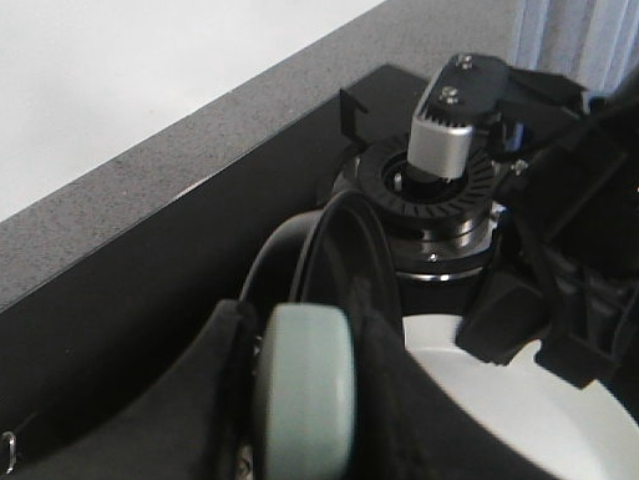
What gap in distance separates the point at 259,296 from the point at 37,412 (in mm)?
304

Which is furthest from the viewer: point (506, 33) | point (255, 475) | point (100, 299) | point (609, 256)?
point (506, 33)

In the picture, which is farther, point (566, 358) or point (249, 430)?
point (566, 358)

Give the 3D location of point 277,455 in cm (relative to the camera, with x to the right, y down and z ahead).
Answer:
(-0.6, 3.0, 8.7)

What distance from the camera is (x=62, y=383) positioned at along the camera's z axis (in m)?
0.43

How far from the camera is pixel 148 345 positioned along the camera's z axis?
443 mm

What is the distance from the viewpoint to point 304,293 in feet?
0.56

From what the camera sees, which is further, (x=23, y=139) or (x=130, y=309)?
(x=23, y=139)

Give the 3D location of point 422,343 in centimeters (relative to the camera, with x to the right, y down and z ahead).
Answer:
(5.7, 5.6, 34.0)

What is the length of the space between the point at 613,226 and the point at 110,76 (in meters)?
0.46

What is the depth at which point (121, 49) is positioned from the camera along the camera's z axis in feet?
1.81

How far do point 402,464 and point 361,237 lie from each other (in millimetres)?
170

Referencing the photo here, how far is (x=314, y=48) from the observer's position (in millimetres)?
732

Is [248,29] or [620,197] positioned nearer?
[620,197]

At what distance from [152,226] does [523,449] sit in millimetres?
350

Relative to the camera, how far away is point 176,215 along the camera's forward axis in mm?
540

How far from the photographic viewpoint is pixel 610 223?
9.91 inches

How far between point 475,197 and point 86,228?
0.34m

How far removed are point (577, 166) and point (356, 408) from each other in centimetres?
18.7

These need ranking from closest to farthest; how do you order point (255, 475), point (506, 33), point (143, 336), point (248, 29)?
point (255, 475) → point (143, 336) → point (248, 29) → point (506, 33)

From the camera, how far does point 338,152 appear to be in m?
0.58

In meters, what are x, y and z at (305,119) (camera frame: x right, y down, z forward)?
(-0.014, -0.125, 0.626)

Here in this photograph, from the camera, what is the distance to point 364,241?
0.795ft
